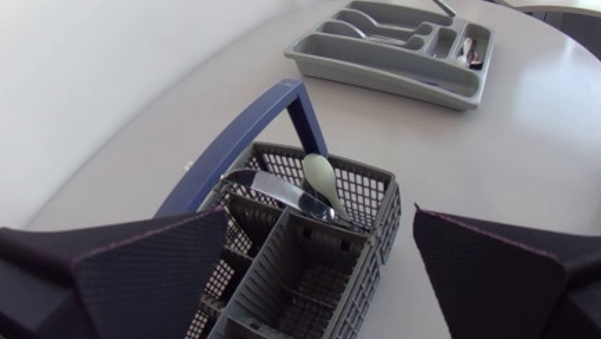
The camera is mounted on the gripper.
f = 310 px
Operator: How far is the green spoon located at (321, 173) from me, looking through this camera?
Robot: 26.7 centimeters
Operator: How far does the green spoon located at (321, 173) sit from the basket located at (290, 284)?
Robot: 11.8 centimeters
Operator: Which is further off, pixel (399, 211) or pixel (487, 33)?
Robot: Pixel (487, 33)
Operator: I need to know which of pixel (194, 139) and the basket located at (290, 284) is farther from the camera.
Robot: Pixel (194, 139)
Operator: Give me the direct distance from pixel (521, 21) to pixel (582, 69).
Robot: 23.9 centimeters
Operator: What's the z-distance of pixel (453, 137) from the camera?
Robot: 41.1 centimeters
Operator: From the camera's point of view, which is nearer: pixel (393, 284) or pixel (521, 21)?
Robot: Pixel (393, 284)
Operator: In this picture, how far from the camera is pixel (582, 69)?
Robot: 43.2 centimeters
